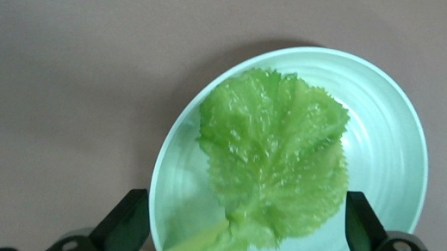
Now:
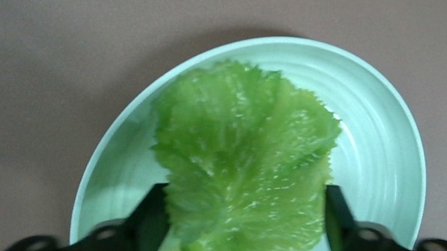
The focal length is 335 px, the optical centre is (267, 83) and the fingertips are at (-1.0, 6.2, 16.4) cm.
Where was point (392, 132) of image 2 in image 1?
[395, 116]
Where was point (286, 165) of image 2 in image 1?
[305, 149]
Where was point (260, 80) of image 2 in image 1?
[280, 82]
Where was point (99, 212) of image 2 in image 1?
[166, 190]
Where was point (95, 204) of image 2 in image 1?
[164, 184]
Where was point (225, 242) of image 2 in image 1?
[261, 214]
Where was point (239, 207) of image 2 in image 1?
[270, 185]
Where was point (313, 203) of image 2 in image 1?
[330, 178]
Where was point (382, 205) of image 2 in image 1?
[392, 176]
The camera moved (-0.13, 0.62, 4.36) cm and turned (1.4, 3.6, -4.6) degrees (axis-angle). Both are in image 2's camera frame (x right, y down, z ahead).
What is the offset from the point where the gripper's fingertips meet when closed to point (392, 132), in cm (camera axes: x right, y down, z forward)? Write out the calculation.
Same point in image 1: (395, 116)
Lens distortion: small
Without the rotation = (395, 116) rotated by (-1.4, -3.6, 4.6) degrees = (368, 133)
Shift in x = 368 − 392 = -24 px
Pixels from centre = 368 − 267 = 101 px
Depth = (focal length × move right − pixels from centre × move ahead) ÷ shift = (335 × (-0.13) − 101 × 4.36) ÷ (-24) = (-43.55 − 440.36) ÷ (-24) = -483.91 ÷ (-24) = 20.2 cm
Right of the camera = (x − centre x) × depth ÷ focal length = (392 − 267) × 20.2 ÷ 335 = 7.5 cm
Down from the camera = (y − centre y) × depth ÷ focal length = (132 − 83) × 20.2 ÷ 335 = 3.0 cm
Offset = (right, down, depth) − fingertips = (7.5, 3.0, 20.2) − (-1.0, 6.2, 16.4) = (8.5, -3.2, 3.8) cm
If I closed now, would that point be between the fingertips? no
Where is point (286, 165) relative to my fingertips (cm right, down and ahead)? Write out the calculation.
Same point in image 1: (305, 149)
Lens distortion: small
Without the rotation = (305, 149) rotated by (-1.4, -3.6, 4.6) degrees = (278, 159)
Shift in x = 278 − 286 = -8 px, too small to triangulate
Depth ≈ 16.3 cm
Right of the camera = (x − centre x) × depth ÷ focal length = (286 − 267) × 16.3 ÷ 335 = 0.9 cm
Down from the camera = (y − centre y) × depth ÷ focal length = (165 − 83) × 16.3 ÷ 335 = 4.0 cm
Offset = (right, down, depth) − fingertips = (0.9, 4.0, 16.3) − (-1.0, 6.2, 16.4) = (1.9, -2.2, -0.1) cm
If I closed now, would that point be between the fingertips? no
